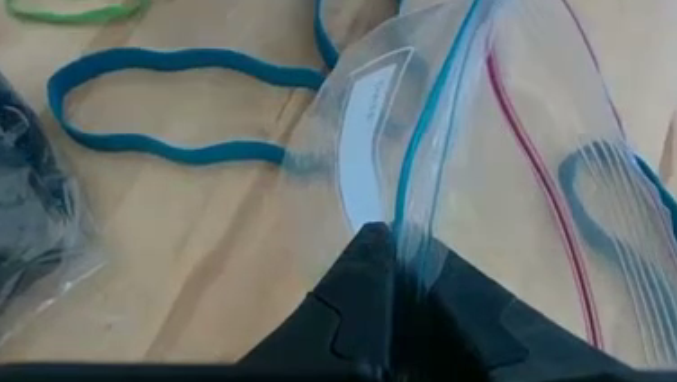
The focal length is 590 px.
the surface at (80,69) camera depth: 10.8 in
camera depth of the surface at (137,110): 10.8 in
distance camera to the surface at (546,321): 2.7 in
